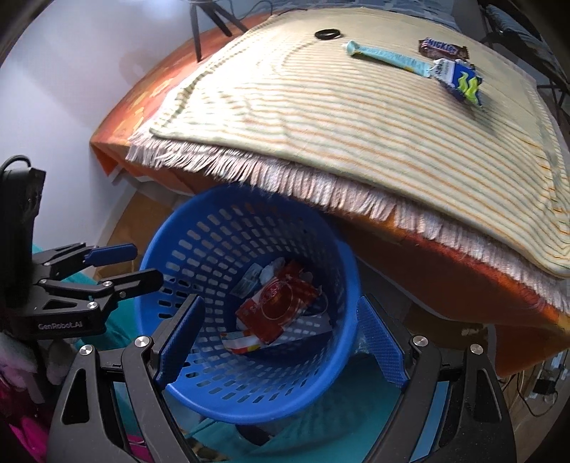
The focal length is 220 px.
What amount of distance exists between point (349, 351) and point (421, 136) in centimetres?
17.4

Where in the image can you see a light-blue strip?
(388, 59)

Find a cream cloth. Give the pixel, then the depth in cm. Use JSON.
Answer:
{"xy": [356, 118], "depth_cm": 14.9}

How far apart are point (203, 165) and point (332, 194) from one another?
11.5 cm

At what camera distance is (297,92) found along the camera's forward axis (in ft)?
0.58

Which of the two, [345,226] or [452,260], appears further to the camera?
[345,226]

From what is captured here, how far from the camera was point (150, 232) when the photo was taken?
62.0cm

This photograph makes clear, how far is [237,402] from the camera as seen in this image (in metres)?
0.17

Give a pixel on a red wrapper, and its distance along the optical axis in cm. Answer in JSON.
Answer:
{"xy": [276, 308], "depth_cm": 35.7}

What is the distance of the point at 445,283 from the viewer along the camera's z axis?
145mm

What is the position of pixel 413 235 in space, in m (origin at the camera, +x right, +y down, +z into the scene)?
(0.081, 0.000, 0.118)

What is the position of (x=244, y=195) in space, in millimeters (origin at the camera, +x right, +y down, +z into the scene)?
(-41, -46, 240)

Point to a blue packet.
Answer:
(461, 80)

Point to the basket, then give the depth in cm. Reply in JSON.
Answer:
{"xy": [342, 342], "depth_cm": 14.7}

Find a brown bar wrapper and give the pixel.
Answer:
(443,48)

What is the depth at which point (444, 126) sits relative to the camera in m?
0.13

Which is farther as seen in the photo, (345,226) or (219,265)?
(219,265)

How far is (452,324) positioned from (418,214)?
0.37m

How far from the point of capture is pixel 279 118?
17.1 centimetres

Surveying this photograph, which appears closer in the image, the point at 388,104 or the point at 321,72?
the point at 388,104

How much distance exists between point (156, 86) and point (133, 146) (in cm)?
26.7

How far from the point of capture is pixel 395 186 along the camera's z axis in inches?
4.82

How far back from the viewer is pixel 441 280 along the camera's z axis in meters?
0.15
